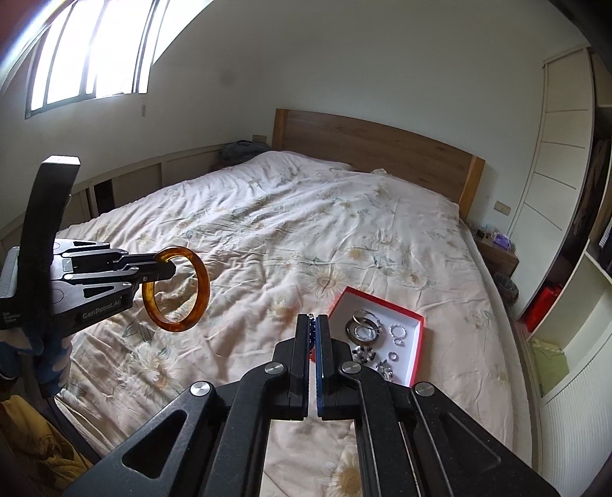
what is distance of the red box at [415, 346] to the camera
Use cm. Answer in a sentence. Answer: The camera is separated from the red box at [415, 346] by 45.7 centimetres.
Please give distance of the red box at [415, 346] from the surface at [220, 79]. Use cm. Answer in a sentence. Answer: Measured in 3D, the distance from the red box at [415, 346] to the surface at [220, 79] is 231.7 centimetres.
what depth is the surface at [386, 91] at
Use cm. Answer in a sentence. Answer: In this image, the depth of the surface at [386, 91] is roughly 149.6 centimetres.
